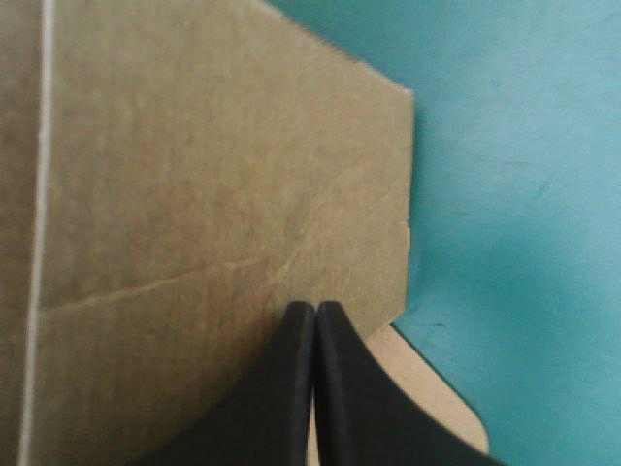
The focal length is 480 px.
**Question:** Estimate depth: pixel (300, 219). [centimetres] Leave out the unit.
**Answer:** 13.5

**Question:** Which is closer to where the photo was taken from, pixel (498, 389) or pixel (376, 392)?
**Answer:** pixel (376, 392)

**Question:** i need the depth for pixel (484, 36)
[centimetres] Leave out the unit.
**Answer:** 23.4

